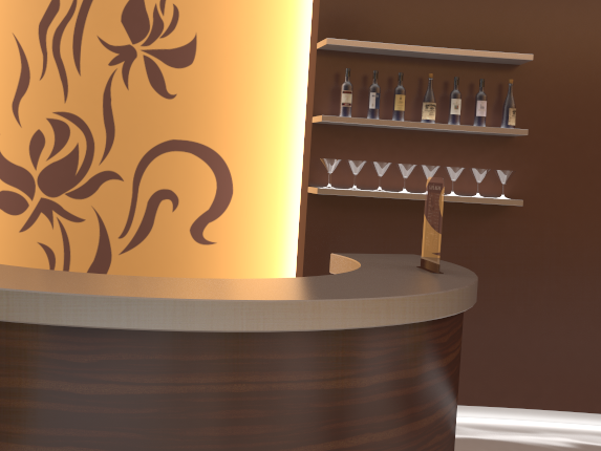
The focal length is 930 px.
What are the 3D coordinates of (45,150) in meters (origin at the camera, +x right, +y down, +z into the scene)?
(-1.60, -0.47, 5.82)

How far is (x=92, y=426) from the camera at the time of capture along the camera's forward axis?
286 centimetres

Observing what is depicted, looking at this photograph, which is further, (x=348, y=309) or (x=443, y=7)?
(x=443, y=7)

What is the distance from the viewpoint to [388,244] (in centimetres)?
574

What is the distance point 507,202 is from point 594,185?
2.15ft

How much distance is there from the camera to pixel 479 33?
18.8ft

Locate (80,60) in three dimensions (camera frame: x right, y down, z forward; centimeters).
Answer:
(-139, -105, 584)

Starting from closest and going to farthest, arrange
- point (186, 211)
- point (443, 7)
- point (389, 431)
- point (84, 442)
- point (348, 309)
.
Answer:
point (84, 442) → point (348, 309) → point (389, 431) → point (443, 7) → point (186, 211)

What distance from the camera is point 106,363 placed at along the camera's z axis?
112 inches

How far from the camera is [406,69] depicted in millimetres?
5685

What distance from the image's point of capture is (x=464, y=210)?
228 inches

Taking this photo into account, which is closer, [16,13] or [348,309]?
[348,309]

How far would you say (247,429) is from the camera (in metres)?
2.97

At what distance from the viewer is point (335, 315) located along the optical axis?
302 cm

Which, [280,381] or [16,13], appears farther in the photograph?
[16,13]

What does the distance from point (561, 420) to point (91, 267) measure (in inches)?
124

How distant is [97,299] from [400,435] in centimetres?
124

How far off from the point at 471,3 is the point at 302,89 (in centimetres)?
131

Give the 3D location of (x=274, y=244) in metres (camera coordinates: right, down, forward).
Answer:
(-0.18, 0.13, 6.38)

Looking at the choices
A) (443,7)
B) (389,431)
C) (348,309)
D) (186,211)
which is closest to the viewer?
(348,309)

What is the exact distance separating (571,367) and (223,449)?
11.5 ft

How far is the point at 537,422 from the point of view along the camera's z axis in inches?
235

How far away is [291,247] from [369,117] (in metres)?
1.30
